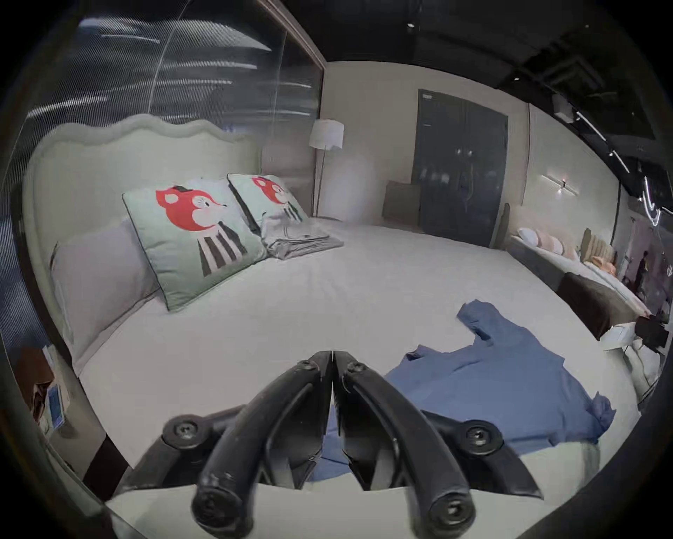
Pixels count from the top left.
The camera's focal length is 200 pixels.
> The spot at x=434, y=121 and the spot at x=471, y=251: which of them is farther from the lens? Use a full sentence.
Of the spot at x=434, y=121 and the spot at x=471, y=251, the one sitting further away is the spot at x=434, y=121.
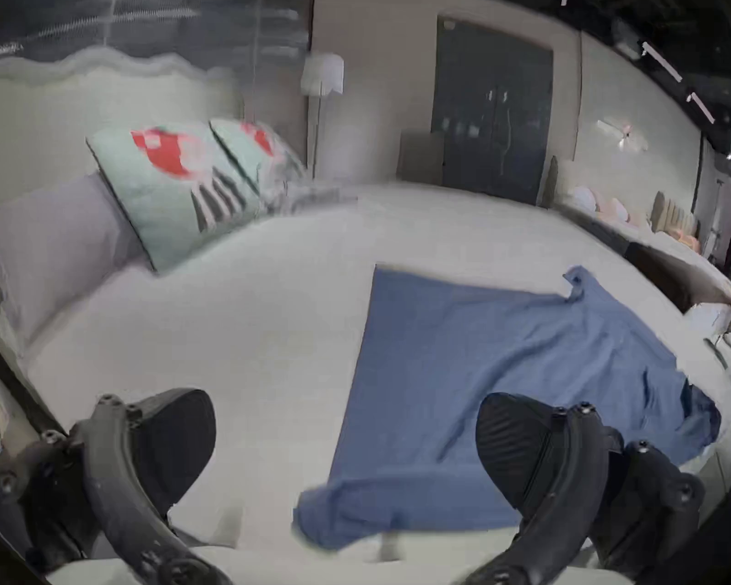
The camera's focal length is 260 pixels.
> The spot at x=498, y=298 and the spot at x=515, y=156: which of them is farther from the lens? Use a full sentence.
Of the spot at x=498, y=298 and the spot at x=515, y=156, the one sitting further away is the spot at x=515, y=156.
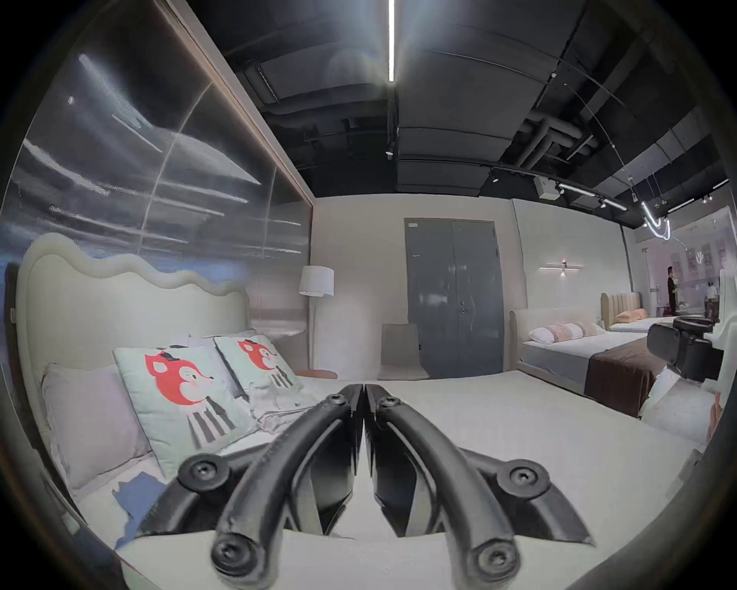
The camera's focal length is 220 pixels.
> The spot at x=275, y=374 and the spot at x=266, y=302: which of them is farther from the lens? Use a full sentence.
Of the spot at x=275, y=374 and the spot at x=266, y=302, the one sitting further away is the spot at x=266, y=302.
